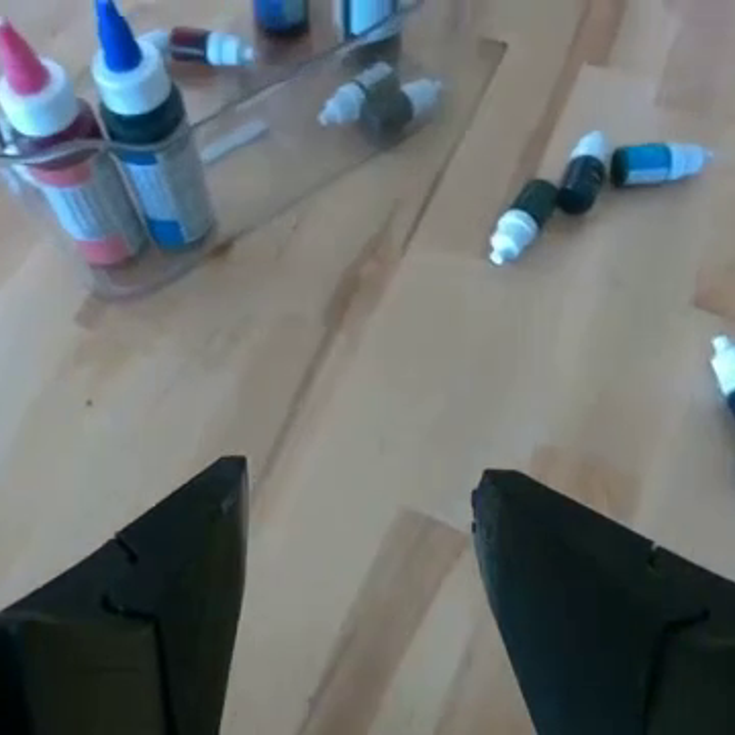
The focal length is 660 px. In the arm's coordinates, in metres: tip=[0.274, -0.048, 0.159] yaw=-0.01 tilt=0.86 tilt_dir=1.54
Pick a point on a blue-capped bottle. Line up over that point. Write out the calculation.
Blue-capped bottle: at (141, 111)
Where the gripper would land: (328, 631)
Offset right in the image ~ -0.074 m
Offset up in the image ~ 0.181 m
Image right, in the arm's axes = (cos(yaw), sin(yaw)) = (cos(-0.01), sin(-0.01)) = (1.000, -0.010)
Image up, in the arm's axes = (-sin(yaw), cos(yaw)) = (0.010, 1.000)
Move = offset right * image right + offset up * image up = -0.074 * (1.000, -0.010) + 0.181 * (0.010, 1.000) = (-0.072, 0.182) m
New position = tip + move = (0.274, -0.048) + (-0.072, 0.182) = (0.202, 0.134) m
Length of the move = sqrt((-0.072)**2 + 0.182**2) = 0.196 m
Lined up before moving (within 0.02 m)? 0.196 >= 0.02, so no
